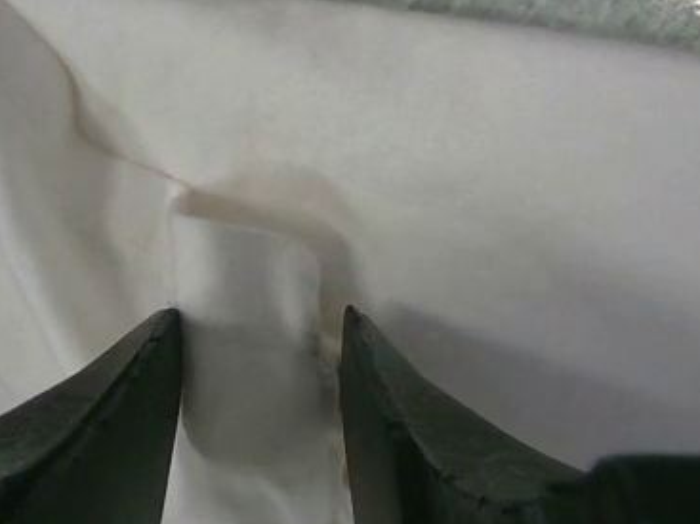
| lateral correction for the cloth at [617, 241] | Right. |
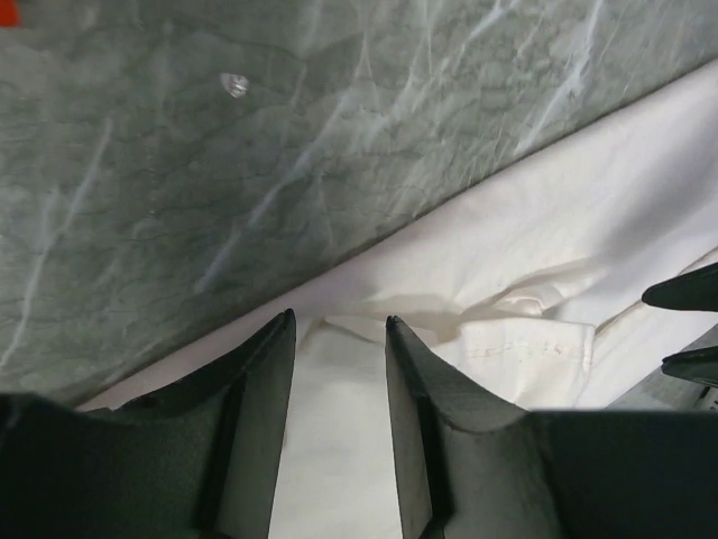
| lateral correction for the white cloth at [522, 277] | Right. |
